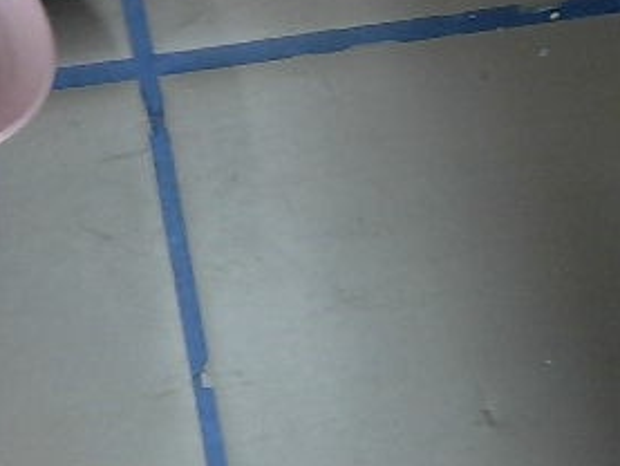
- Please compute the straight-line distance between the surface at <50, 23> and the surface at <348, 54>.
a) 0.036 m
b) 0.287 m
c) 0.072 m
d) 0.143 m
- d) 0.143 m
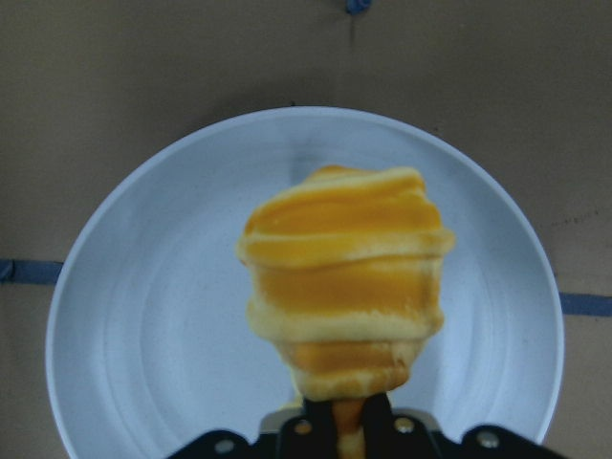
- Please compute the straight-line distance between the surface at <563, 36> and the surface at <332, 125>.
a) 0.194 m
b) 0.353 m
c) 0.106 m
d) 0.642 m
- c) 0.106 m
